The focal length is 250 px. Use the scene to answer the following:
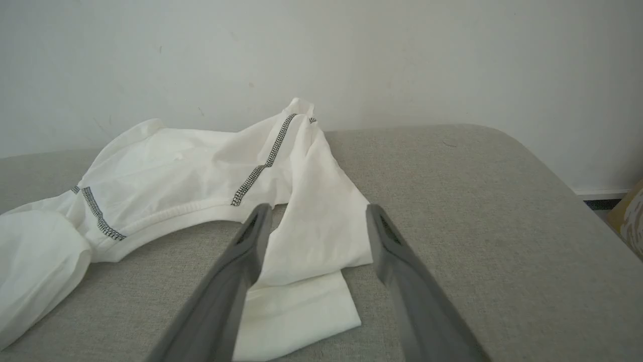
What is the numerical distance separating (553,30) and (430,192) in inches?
15.38

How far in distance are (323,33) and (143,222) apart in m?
0.381

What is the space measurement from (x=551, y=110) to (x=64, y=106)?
1038 mm

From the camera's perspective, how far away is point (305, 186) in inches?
9.55

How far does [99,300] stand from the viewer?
0.195 m

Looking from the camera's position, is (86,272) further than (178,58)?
No

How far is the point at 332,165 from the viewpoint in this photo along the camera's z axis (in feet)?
0.875

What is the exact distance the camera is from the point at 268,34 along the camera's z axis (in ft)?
1.370

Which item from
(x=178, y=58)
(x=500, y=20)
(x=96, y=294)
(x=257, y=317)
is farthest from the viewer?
(x=178, y=58)

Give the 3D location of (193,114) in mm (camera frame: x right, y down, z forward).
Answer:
(-269, -144, 530)

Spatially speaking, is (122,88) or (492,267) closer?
(492,267)

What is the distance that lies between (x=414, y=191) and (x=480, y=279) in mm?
104

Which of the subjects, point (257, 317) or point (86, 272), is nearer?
point (257, 317)

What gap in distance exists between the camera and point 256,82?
475mm

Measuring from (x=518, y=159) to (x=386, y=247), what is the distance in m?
0.336

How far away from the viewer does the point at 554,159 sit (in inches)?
21.68

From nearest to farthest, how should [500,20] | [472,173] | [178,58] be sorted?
1. [472,173]
2. [500,20]
3. [178,58]

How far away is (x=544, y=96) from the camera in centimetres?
45.7

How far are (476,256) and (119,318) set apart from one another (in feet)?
0.949

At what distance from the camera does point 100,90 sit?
503 mm

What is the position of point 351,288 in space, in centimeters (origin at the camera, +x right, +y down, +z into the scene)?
(2.5, 8.2, 19.1)

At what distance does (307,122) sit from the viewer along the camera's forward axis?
310 millimetres

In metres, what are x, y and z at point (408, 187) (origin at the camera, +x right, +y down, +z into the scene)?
(0.099, 0.007, 0.273)
